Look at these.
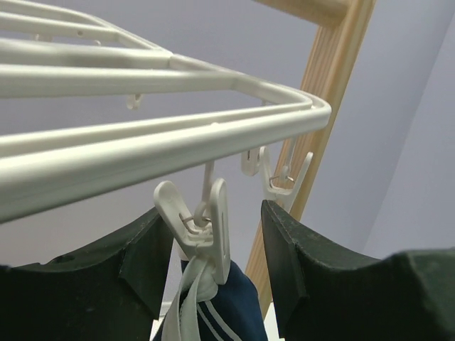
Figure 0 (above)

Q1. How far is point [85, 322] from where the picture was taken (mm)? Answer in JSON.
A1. {"answer_mm": 63}

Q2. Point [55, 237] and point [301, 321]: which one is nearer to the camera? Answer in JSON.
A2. {"answer": "point [301, 321]"}

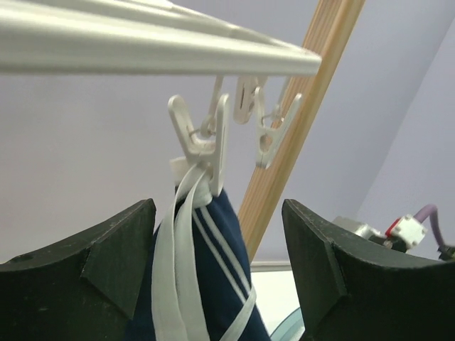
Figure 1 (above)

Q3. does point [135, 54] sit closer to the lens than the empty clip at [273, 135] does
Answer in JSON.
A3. {"answer": true}

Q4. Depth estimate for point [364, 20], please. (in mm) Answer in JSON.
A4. {"answer_mm": 598}

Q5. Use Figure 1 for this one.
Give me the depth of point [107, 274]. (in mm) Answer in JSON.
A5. {"answer_mm": 94}

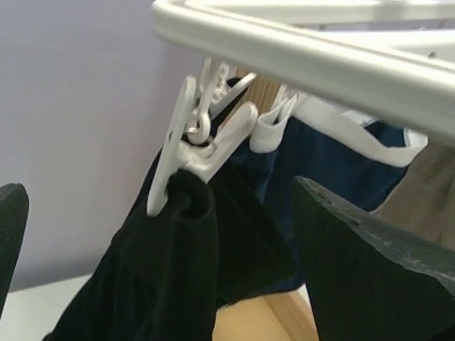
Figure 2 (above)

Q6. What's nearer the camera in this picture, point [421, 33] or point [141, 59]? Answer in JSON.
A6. {"answer": "point [421, 33]"}

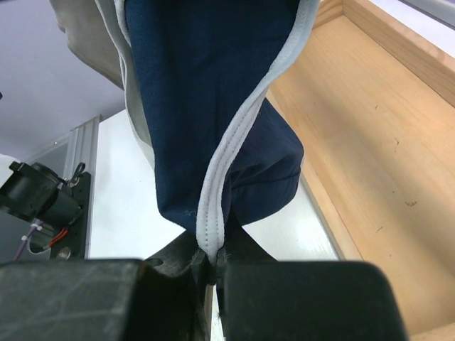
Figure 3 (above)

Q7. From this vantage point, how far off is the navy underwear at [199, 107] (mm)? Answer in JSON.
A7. {"answer_mm": 117}

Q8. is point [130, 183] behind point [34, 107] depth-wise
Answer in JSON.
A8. {"answer": false}

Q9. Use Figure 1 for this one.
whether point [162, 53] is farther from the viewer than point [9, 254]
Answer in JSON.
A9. {"answer": false}

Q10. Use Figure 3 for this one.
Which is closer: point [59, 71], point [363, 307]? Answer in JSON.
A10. {"answer": "point [363, 307]"}

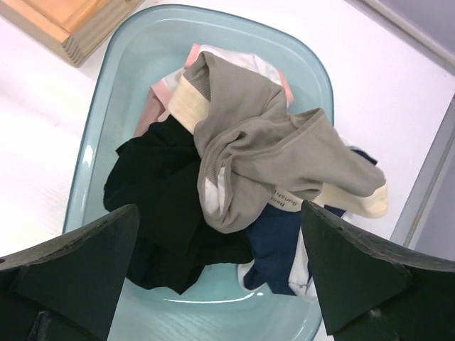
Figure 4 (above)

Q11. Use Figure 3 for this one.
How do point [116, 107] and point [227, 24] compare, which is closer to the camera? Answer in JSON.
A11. {"answer": "point [227, 24]"}

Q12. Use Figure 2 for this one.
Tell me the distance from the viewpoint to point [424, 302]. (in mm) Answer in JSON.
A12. {"answer_mm": 76}

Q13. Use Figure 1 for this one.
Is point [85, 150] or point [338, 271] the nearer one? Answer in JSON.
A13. {"answer": "point [338, 271]"}

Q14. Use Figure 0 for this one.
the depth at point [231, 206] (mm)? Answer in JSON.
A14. {"answer_mm": 618}

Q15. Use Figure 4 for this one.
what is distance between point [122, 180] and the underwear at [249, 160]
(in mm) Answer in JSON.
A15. {"answer_mm": 122}

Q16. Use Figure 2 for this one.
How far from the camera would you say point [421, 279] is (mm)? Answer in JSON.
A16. {"answer_mm": 77}

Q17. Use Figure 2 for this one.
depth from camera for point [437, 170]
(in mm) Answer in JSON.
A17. {"answer_mm": 378}

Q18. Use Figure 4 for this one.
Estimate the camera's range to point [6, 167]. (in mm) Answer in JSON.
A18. {"answer_mm": 323}

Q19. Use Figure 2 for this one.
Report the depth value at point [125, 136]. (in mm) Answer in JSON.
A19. {"answer_mm": 508}

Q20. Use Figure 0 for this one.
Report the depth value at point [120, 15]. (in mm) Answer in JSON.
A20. {"answer_mm": 421}

